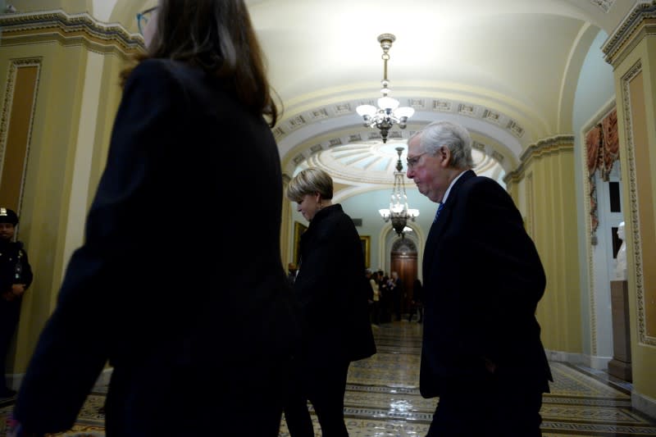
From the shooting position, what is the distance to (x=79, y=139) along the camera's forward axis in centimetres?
457

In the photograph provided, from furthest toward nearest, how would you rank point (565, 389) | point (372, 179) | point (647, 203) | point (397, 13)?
point (372, 179) → point (397, 13) → point (565, 389) → point (647, 203)

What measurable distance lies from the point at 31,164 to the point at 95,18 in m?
1.48

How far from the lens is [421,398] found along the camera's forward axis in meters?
4.71

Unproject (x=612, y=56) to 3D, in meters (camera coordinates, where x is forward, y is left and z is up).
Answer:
(5.10, -2.90, 1.65)

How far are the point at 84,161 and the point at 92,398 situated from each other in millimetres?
2074

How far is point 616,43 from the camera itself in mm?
4961

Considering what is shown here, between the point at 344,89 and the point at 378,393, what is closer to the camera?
the point at 378,393

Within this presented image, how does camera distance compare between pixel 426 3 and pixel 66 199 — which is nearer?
pixel 66 199

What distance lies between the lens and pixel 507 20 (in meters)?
6.51

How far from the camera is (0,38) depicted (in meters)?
4.82

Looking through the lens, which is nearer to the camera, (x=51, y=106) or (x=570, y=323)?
(x=51, y=106)

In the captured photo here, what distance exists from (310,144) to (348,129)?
2.92ft

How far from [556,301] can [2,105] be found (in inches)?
303

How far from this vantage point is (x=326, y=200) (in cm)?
243

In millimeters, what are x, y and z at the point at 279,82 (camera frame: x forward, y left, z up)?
(8305, 809, 2257)

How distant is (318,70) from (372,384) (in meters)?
5.04

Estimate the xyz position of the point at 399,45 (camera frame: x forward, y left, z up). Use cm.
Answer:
(735, -105, 254)

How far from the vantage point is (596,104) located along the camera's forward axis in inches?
286

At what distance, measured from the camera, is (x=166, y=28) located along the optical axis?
0.94 metres

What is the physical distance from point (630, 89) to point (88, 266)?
17.6 feet

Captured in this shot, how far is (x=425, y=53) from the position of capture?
24.9 feet

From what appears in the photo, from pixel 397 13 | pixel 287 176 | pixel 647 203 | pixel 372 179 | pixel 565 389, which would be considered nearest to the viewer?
pixel 647 203
